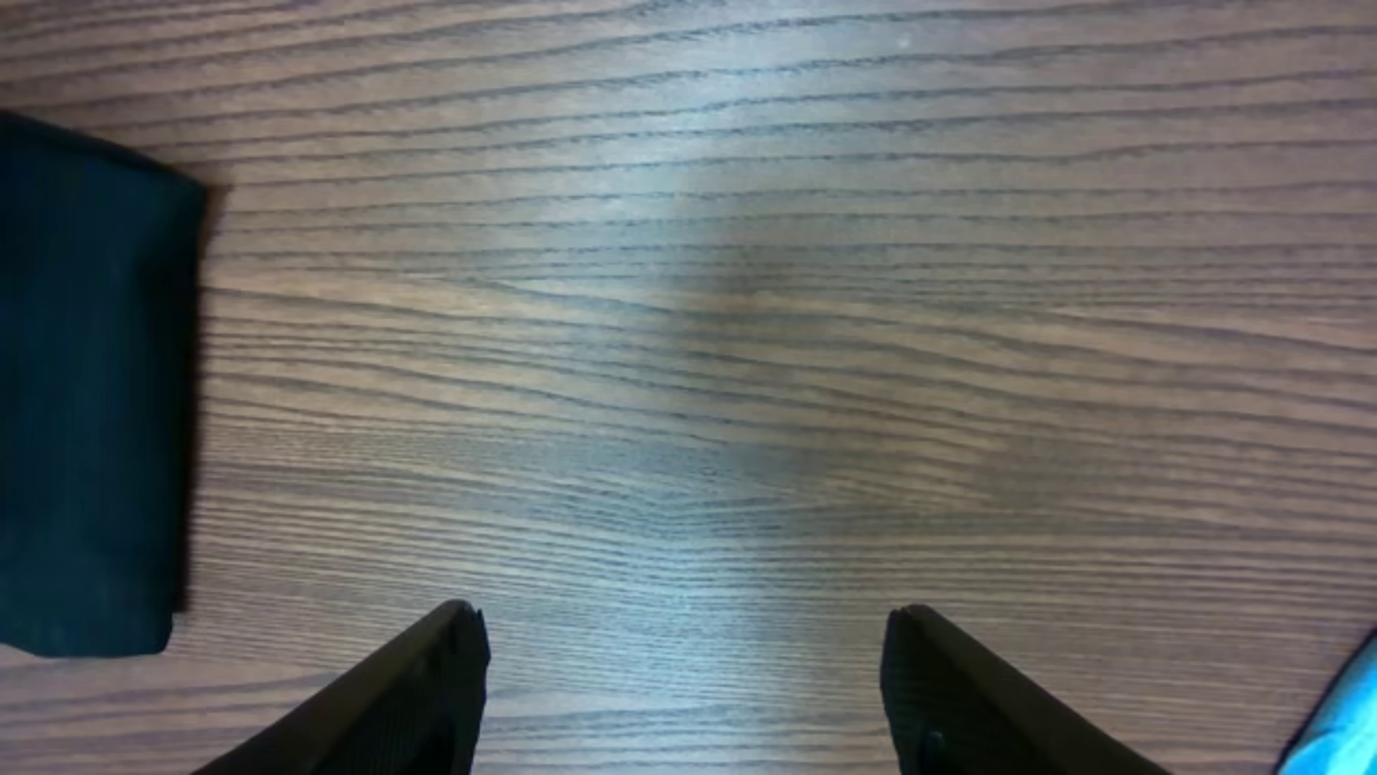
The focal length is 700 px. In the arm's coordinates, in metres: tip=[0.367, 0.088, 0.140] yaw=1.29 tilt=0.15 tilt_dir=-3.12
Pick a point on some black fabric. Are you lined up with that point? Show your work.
Black fabric: at (102, 214)
Going straight down, the gripper lands at: (703, 364)
Gap right in the picture ≈ -0.197 m
Gap up in the picture ≈ 0.048 m
Picture right, in the arm's axes = (cos(yaw), sin(yaw)) = (cos(1.29), sin(1.29)) = (0.277, 0.961)
Picture up, in the arm's axes = (-sin(yaw), cos(yaw)) = (-0.961, 0.277)
Move = gap right × picture right + gap up × picture up = -0.197 × (0.277, 0.961) + 0.048 × (-0.961, 0.277) = (-0.101, -0.176) m
Target = tip + move = (0.367, 0.088) + (-0.101, -0.176) = (0.266, -0.088) m
Length of the move = √((-0.101)² + (-0.176)²) = 0.203 m
Lined up (within 0.02 m)? 0.203 ≥ 0.02, so no
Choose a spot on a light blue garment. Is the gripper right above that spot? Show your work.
Light blue garment: at (1341, 722)
Going straight down, the gripper lands at: (703, 364)
Gap right in the picture ≈ 0.230 m
Gap up in the picture ≈ -0.124 m
Picture right, in the arm's axes = (cos(yaw), sin(yaw)) = (cos(1.29), sin(1.29)) = (0.277, 0.961)
Picture up, in the arm's axes = (-sin(yaw), cos(yaw)) = (-0.961, 0.277)
Move = gap right × picture right + gap up × picture up = 0.230 × (0.277, 0.961) + (-0.124) × (-0.961, 0.277) = (0.183, 0.187) m
Target = tip + move = (0.367, 0.088) + (0.183, 0.187) = (0.550, 0.275) m
Length of the move = √(0.183² + 0.187²) = 0.262 m
Lined up (within 0.02 m)? 0.262 ≥ 0.02, so no
